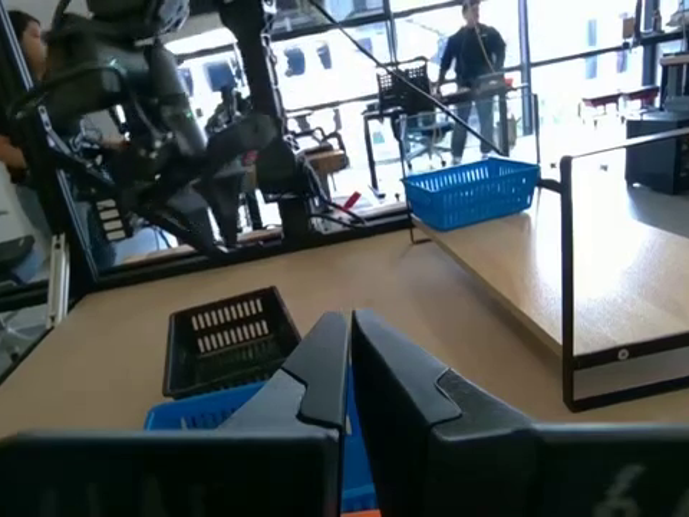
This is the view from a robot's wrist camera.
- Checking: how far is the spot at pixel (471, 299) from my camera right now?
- 48.8 centimeters
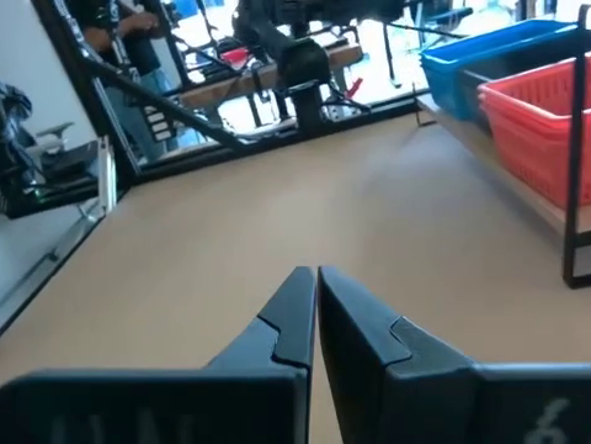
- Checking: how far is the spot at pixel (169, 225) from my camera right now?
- 59.6 centimeters
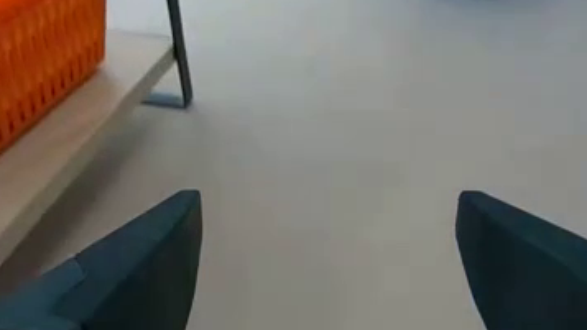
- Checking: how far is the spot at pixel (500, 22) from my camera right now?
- 42.2 centimeters
